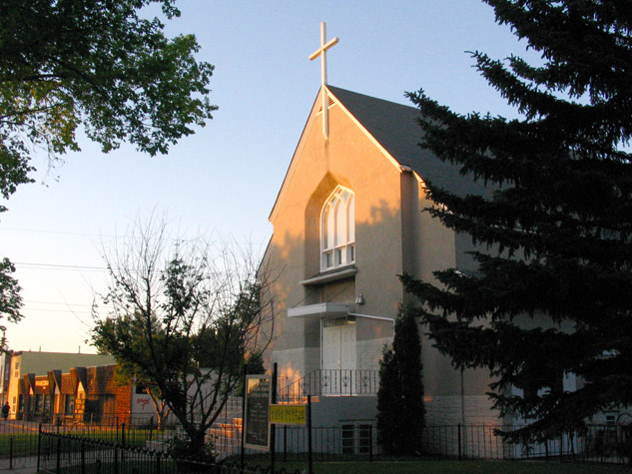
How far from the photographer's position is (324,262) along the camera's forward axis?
23109 millimetres

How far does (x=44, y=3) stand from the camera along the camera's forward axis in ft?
40.4

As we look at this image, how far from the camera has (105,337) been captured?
43.3ft

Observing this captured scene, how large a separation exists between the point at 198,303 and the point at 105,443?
3.40 metres

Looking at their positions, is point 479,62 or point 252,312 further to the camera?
point 252,312

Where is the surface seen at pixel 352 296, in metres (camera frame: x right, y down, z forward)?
(1.15, 1.86, 21.50)

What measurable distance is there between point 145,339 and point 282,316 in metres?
9.66

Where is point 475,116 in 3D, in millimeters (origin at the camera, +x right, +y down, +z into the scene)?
(2318, -1753, 10047)

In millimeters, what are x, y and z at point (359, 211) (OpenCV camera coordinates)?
(1330, -786, 20969)

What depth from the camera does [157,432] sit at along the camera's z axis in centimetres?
2203

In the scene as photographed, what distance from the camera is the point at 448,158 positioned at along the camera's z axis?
10.5 meters

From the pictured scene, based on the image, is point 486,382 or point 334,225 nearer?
point 486,382

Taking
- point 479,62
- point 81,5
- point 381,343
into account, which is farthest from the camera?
point 381,343

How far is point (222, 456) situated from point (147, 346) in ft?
11.6

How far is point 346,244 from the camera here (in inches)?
868

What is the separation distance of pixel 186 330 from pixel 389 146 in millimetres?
9267

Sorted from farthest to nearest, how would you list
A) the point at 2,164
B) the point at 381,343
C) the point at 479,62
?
the point at 381,343 > the point at 2,164 > the point at 479,62

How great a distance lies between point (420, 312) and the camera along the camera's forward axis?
33.4 feet

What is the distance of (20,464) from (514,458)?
40.5 feet

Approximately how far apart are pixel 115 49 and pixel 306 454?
10580 mm

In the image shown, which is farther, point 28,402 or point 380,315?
point 28,402

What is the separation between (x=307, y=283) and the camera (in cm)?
2283

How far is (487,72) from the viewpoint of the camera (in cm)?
1016
